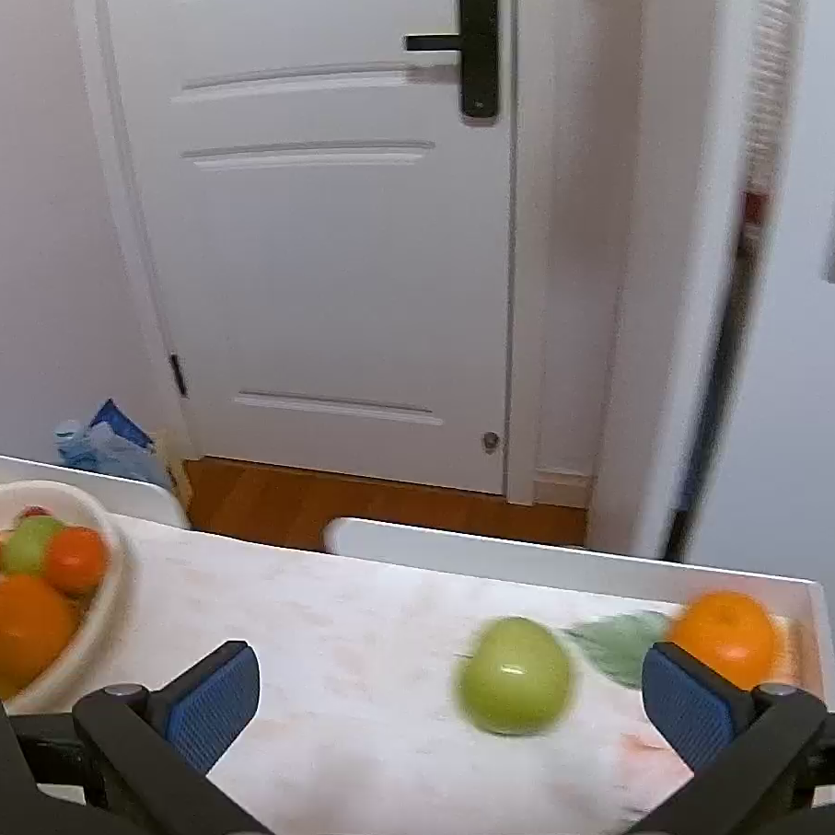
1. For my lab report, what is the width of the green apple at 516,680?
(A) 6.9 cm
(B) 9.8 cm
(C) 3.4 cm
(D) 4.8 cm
D
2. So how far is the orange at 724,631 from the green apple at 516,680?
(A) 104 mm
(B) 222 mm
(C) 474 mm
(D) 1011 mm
A
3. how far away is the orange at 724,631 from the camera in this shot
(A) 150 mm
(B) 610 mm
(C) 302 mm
C
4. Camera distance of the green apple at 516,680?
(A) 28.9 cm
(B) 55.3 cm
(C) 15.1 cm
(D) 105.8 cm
A
